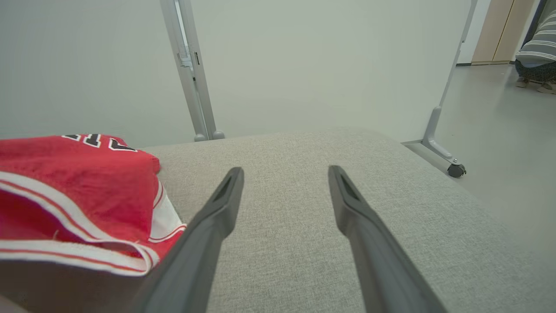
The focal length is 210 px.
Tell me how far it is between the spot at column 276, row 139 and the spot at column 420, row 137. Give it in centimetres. 90.6 cm
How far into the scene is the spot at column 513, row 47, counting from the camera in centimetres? 289.9 cm
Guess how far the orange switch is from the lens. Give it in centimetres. I don't see any orange switch in this image.
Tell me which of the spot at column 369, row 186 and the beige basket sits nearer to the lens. There isn't a beige basket in this view.
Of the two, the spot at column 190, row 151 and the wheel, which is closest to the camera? the spot at column 190, row 151
